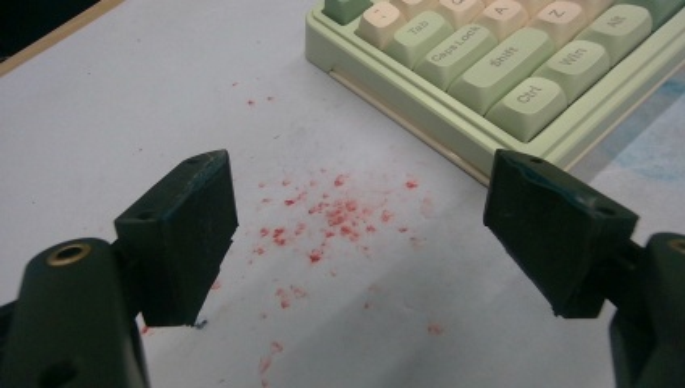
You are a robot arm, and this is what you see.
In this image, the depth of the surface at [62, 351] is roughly 4.9 centimetres.
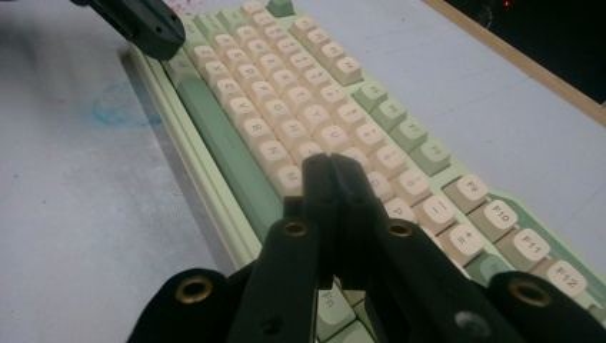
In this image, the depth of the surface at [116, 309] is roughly 13.4 centimetres.
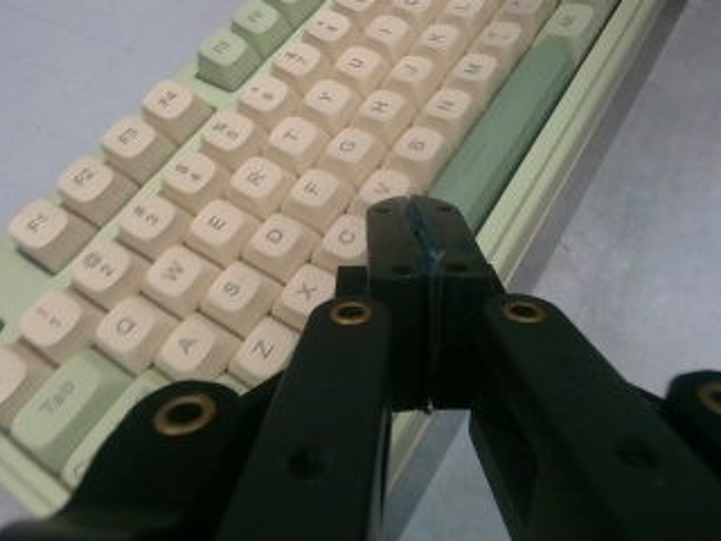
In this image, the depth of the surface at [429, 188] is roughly 14.8 centimetres.
